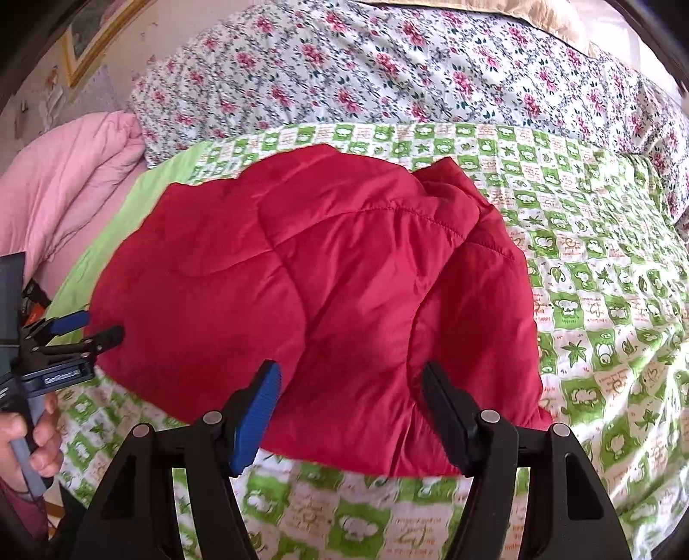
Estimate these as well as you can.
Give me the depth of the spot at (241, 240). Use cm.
18.7

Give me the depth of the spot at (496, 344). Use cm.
12.7

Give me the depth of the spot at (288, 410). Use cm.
13.5

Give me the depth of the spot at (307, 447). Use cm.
13.0

